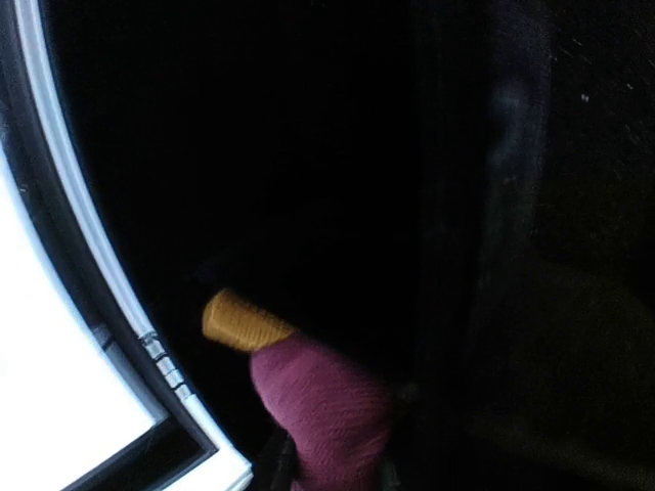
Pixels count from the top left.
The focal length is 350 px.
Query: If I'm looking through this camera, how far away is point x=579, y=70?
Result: 5.4 cm
